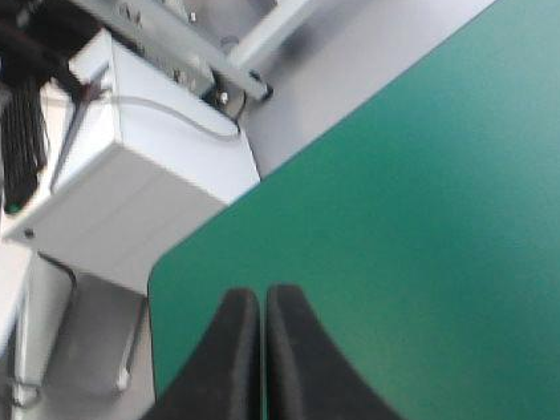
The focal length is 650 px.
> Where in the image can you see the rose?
not in frame
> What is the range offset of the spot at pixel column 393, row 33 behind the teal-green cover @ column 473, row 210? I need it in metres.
1.2 m
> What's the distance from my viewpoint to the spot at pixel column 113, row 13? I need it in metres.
1.9 m
